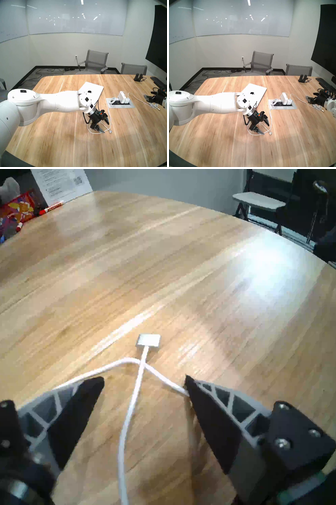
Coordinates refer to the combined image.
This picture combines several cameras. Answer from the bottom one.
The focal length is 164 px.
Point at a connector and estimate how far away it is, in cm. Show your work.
Position in the image: (148, 340)
Endpoints: (137, 340), (159, 341)
Apparent size = √((159 - 137)² + (341 - 340)²) = 22 px
Real size ≈ 1.9 cm
Distance = focal length · real size / apparent size = 164 · 1.9 / 22 = 14.2 cm
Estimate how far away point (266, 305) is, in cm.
14.6
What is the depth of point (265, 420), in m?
0.064
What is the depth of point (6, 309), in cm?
22.1
